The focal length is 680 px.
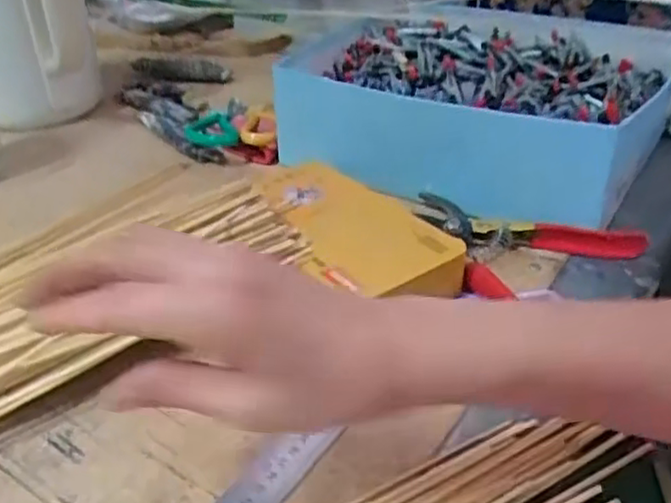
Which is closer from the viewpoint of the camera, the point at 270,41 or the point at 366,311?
the point at 366,311

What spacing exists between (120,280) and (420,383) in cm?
12.1

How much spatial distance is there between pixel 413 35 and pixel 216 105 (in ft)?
0.899

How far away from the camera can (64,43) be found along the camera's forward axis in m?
0.692

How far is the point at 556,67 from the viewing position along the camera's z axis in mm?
707

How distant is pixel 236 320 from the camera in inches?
9.32

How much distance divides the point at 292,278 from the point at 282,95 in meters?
0.392

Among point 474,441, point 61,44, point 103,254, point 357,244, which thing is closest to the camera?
point 103,254

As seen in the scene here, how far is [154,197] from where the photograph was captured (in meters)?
0.625

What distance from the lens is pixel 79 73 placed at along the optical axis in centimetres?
73.9

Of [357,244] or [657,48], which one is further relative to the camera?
[657,48]

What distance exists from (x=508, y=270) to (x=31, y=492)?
35.1cm

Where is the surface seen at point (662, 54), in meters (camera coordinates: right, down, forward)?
(0.330, -0.199, 0.696)

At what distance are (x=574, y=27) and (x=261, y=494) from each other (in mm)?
628

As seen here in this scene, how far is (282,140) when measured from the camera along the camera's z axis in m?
0.678

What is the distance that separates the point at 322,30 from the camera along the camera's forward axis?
0.870 m

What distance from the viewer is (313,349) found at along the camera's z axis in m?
0.244

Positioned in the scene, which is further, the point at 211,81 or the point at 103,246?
the point at 211,81

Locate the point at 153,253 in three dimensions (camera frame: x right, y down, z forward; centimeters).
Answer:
(-7.0, 0.1, 26.0)

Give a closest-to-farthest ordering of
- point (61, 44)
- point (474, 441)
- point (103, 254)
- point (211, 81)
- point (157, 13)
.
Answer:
point (103, 254), point (474, 441), point (61, 44), point (211, 81), point (157, 13)

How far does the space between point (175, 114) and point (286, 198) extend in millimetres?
283

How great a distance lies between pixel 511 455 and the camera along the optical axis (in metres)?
0.358

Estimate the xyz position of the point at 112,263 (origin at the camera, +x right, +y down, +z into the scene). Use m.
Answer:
(-0.085, 0.005, 0.257)
